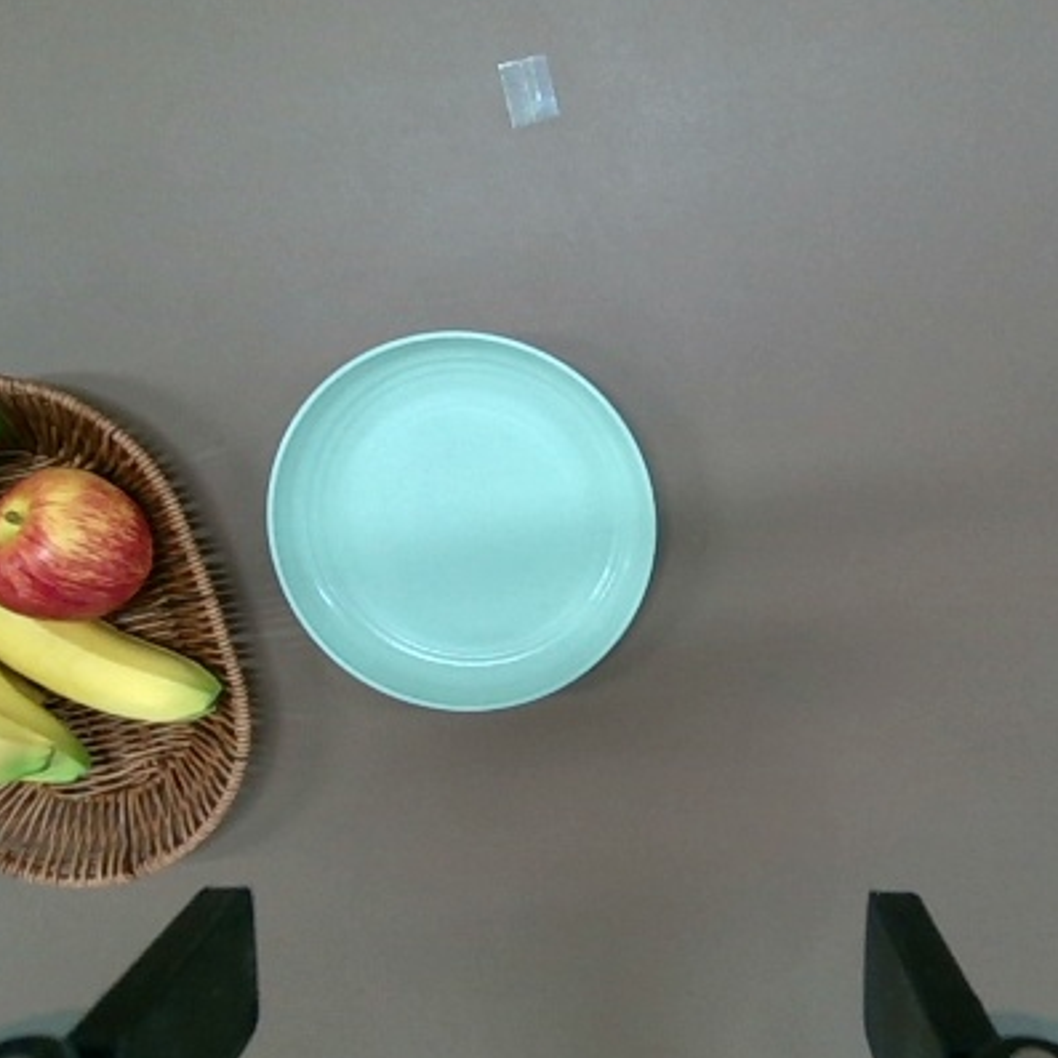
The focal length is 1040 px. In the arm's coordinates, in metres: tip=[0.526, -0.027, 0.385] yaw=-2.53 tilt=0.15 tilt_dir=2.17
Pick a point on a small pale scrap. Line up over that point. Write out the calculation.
Small pale scrap: pixel (529, 91)
Spot straight below the gripper: (610, 466)
Offset right in the picture ≈ -0.036 m
Offset up in the picture ≈ 0.185 m
Picture right, in the arm's axes = (cos(yaw), sin(yaw)) = (cos(-2.53), sin(-2.53)) = (-0.819, -0.574)
Picture up, in the arm's axes = (-sin(yaw), cos(yaw)) = (0.574, -0.819)
Move = offset right × picture right + offset up × picture up = -0.036 × (-0.819, -0.574) + 0.185 × (0.574, -0.819) = (0.136, -0.131) m
New position = tip + move = (0.526, -0.027) + (0.136, -0.131) = (0.662, -0.158) m
Length of the move = √(0.136² + (-0.131)²) = 0.189 m
Lined up already (within 0.02 m)? 0.189 ≥ 0.02, so no
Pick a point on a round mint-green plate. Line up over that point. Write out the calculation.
Round mint-green plate: pixel (457, 505)
Spot straight below the gripper: (610, 466)
Offset right in the picture ≈ -0.081 m
Offset up in the picture ≈ -0.020 m
Picture right, in the arm's axes = (cos(yaw), sin(yaw)) = (cos(-2.53), sin(-2.53)) = (-0.819, -0.574)
Picture up, in the arm's axes = (-sin(yaw), cos(yaw)) = (0.574, -0.819)
Move = offset right × picture right + offset up × picture up = -0.081 × (-0.819, -0.574) + (-0.020) × (0.574, -0.819) = (0.055, 0.063) m
New position = tip + move = (0.526, -0.027) + (0.055, 0.063) = (0.581, 0.036) m
Length of the move = √(0.055² + 0.063²) = 0.084 m
Lined up already (within 0.02 m)? 0.084 ≥ 0.02, so no
